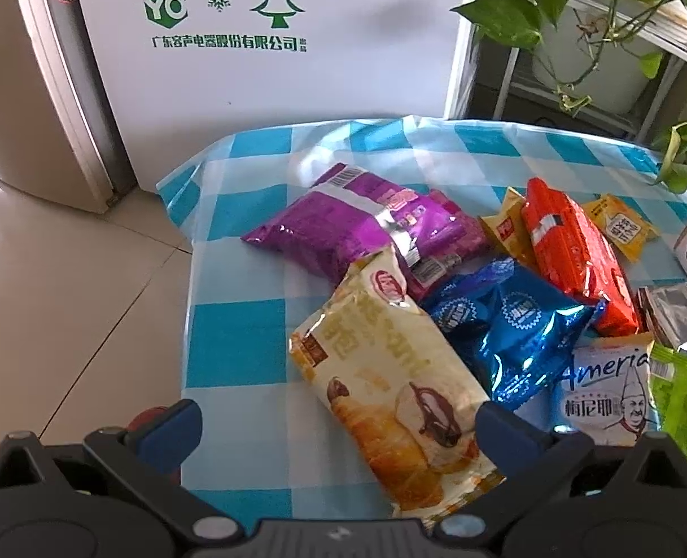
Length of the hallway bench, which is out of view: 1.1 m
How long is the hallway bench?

The hallway bench is 1.1 m long.

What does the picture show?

Several colourful snack packets lie on a table with a blue and white checked cover, with a gripper in the foreground and a white appliance behind.

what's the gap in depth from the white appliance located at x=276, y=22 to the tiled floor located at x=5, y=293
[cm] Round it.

23

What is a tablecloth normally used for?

Covering and protecting a table

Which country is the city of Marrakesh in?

Morocco

